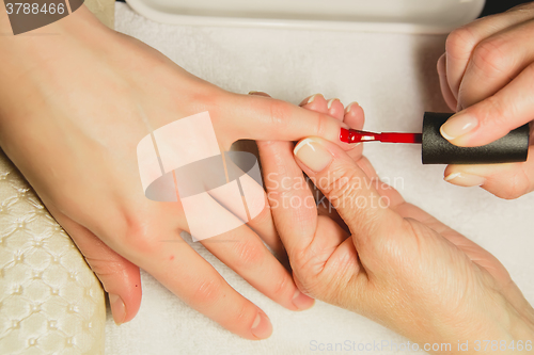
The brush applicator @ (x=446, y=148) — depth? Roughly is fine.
7 inches
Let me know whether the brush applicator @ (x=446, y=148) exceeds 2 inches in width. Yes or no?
no
